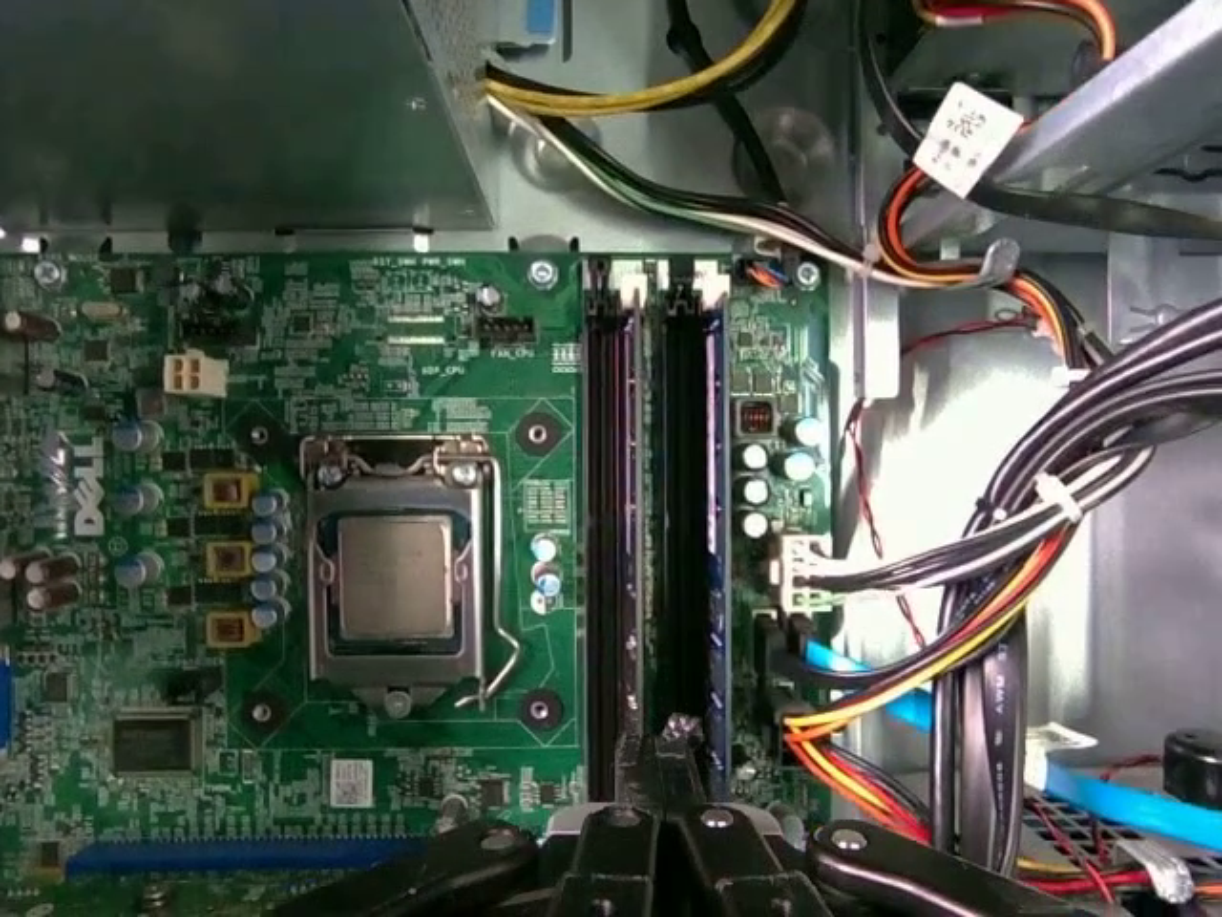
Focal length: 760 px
So the gripper opens to 1 centimeter. Is the square processor socket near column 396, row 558 narrow enough for it?
A: Yes B: No
=> B
Given the location of the square processor socket near column 396, row 558, what camera-frame translation (left/right, up/down, forward/back) would bring the motherboard near column 291, row 472 to it?
A: right: 3.0 centimeters, up: 2.3 centimeters and back: 0.4 centimeters B: left: 3.0 centimeters, up: 2.3 centimeters and back: 0.4 centimeters C: right: 3.0 centimeters, down: 2.3 centimeters and back: 0.4 centimeters D: left: 3.0 centimeters, down: 2.3 centimeters and back: 0.4 centimeters
=> C
